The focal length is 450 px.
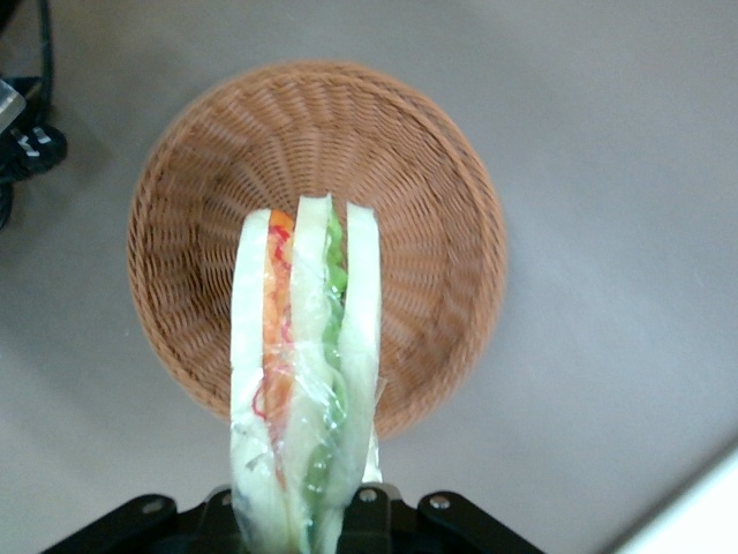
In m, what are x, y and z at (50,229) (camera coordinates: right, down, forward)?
(-0.299, -0.050, 0.413)

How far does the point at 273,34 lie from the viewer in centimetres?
37.1

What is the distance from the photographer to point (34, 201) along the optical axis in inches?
16.17

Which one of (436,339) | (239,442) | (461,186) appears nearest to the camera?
(239,442)

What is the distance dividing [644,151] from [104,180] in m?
0.462

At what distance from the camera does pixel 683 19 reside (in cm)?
34.1

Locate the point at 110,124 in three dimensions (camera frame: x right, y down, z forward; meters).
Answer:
(-0.232, -0.141, 0.394)

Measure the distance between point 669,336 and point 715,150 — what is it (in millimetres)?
152

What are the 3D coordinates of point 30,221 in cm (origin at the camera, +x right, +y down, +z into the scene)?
(-31.8, -5.7, 41.4)

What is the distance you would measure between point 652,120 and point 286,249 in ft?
1.156

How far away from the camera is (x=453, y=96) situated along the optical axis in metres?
0.364

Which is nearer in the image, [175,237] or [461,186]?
[461,186]

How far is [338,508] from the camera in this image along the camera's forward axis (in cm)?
10.8

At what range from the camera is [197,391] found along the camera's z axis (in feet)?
1.191

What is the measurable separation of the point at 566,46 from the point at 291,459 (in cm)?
37.7

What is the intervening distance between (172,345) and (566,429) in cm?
34.4

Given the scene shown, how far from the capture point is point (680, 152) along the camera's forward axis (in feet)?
1.159

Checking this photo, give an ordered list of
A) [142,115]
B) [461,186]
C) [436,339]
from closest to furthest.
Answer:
[461,186], [436,339], [142,115]

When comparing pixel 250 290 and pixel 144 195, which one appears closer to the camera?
pixel 250 290

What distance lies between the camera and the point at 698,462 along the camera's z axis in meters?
0.384

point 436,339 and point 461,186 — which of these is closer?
point 461,186

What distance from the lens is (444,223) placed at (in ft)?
1.191

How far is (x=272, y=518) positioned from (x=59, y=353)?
0.429 metres
